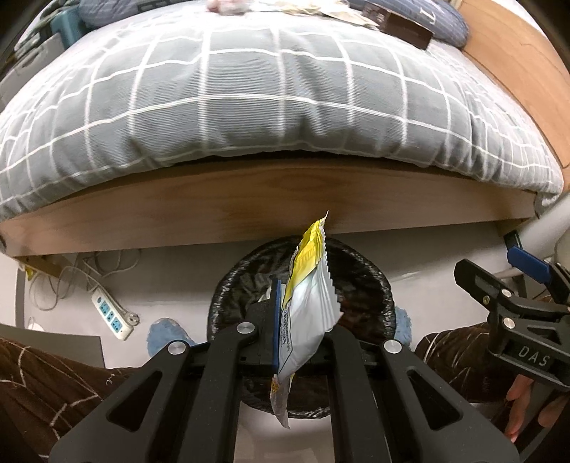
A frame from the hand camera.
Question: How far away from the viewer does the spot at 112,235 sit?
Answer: 24.8 cm

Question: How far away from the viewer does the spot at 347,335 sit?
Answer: 7.6 cm

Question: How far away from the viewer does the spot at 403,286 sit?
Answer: 58.1 cm

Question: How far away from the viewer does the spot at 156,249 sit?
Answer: 55.8 cm

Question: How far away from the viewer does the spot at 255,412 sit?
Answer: 42.2 cm

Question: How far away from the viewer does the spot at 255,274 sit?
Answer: 34.8 cm

